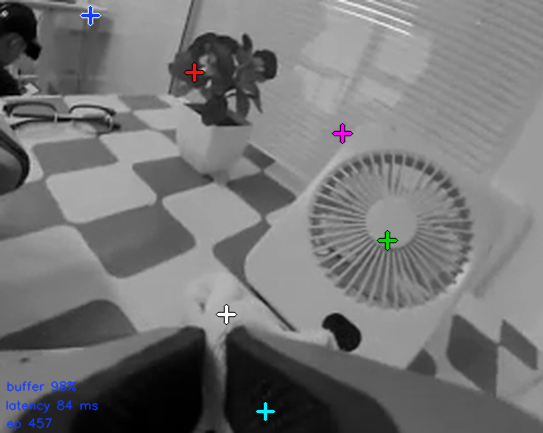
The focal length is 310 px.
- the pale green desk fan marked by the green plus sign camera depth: 20.6 cm.
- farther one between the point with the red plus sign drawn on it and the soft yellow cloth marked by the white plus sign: The point with the red plus sign drawn on it.
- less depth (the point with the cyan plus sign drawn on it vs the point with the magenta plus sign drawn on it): The point with the cyan plus sign drawn on it.
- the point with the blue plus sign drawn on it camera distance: 136.0 cm.
